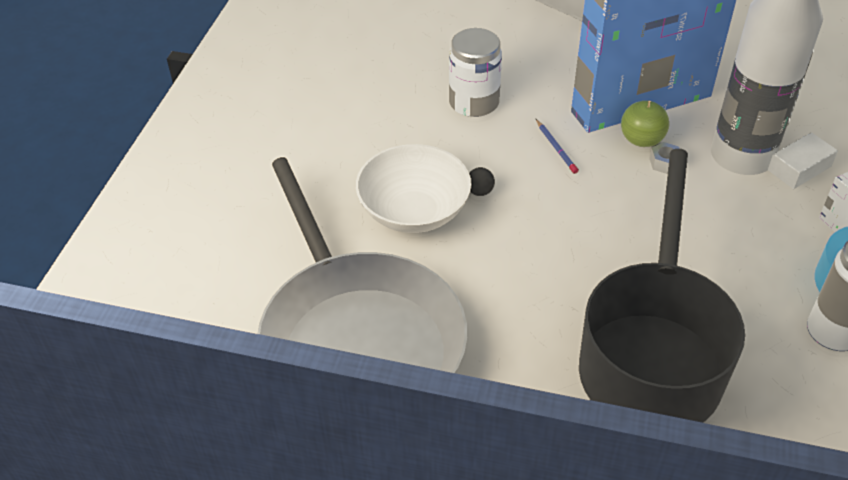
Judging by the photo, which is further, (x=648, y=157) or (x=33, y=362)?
(x=648, y=157)

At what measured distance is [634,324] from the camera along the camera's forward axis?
3.811 ft

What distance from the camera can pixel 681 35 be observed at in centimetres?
132.9

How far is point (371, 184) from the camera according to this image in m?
1.298

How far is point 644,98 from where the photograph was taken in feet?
4.565

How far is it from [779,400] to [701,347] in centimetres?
10.3

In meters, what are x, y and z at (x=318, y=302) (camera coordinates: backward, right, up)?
(-1.189, -0.129, -0.076)

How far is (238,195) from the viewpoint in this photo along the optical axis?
1.323 metres

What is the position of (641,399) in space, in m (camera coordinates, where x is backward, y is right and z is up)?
(-1.020, 0.228, -0.167)

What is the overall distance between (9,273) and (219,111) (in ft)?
4.253

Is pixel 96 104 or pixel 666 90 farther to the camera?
pixel 96 104

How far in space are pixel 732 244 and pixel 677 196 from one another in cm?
14.9

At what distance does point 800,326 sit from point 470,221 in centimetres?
42.7

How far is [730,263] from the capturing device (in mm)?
1229

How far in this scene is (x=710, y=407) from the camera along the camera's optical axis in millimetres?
1052

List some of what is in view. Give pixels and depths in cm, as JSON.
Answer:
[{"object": "bowl", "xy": [413, 187], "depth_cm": 132.2}, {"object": "ball", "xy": [481, 181], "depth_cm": 128.7}]

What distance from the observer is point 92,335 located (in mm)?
734

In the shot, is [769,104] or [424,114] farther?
[424,114]
